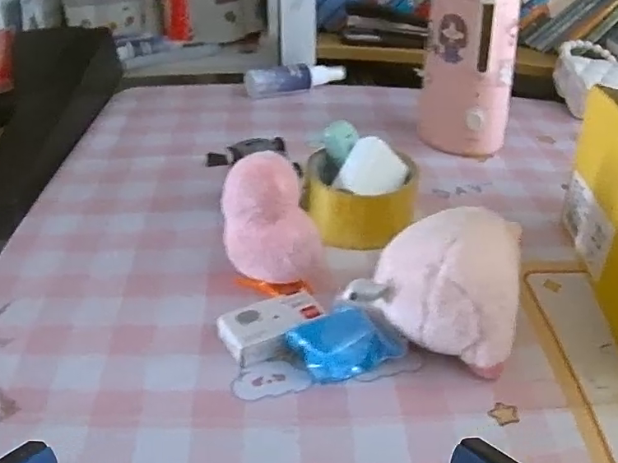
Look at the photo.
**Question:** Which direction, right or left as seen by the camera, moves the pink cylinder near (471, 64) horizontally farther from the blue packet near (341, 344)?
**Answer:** right

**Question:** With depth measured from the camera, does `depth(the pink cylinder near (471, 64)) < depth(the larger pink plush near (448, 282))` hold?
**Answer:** no

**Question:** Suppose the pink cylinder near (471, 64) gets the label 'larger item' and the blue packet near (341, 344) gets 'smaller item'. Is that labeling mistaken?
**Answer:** no

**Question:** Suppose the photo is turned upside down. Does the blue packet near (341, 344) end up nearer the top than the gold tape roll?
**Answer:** yes

